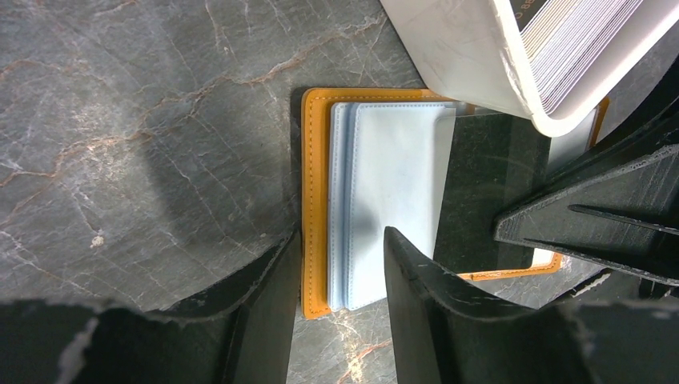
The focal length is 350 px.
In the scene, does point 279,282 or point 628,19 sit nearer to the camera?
point 279,282

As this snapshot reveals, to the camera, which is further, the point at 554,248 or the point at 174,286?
the point at 554,248

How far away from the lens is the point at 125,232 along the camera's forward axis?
12.3 centimetres

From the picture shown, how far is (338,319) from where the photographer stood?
177 mm

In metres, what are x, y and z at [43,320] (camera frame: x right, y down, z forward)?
(-0.029, 0.012, 0.033)

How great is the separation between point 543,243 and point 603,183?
0.04 m

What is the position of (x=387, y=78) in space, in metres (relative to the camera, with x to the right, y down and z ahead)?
(0.018, -0.049, 0.148)

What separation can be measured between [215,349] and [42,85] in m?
0.10

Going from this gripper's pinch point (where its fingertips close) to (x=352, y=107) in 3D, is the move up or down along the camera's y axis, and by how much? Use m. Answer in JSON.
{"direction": "up", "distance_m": 0.053}

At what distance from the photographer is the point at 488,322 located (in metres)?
0.04

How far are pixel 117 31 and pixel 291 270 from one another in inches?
3.63

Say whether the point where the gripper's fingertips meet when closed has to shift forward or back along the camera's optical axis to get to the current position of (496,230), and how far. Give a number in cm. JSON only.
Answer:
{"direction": "forward", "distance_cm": 2.4}

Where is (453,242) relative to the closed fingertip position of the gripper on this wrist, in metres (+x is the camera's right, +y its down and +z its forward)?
(0.057, 0.007, 0.027)

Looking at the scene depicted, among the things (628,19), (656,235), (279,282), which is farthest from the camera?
(656,235)

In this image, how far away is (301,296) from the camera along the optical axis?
0.16m

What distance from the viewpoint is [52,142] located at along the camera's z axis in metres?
0.11

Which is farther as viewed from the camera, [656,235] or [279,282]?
[656,235]

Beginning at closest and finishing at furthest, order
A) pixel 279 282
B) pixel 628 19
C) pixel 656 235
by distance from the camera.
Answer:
pixel 279 282 < pixel 628 19 < pixel 656 235

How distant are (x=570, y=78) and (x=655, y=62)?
7.01 inches

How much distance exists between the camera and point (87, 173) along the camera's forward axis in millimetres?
113

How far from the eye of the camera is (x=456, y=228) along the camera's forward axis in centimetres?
17.4

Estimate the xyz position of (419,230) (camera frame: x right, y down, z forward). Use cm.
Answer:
(3.6, 1.8, 17.0)

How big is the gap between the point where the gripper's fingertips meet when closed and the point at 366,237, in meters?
0.01

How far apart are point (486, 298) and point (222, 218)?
0.329 feet

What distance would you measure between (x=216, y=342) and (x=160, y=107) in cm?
9.3

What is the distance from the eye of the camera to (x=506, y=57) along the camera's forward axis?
0.10m

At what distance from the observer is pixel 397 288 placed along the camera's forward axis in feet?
0.34
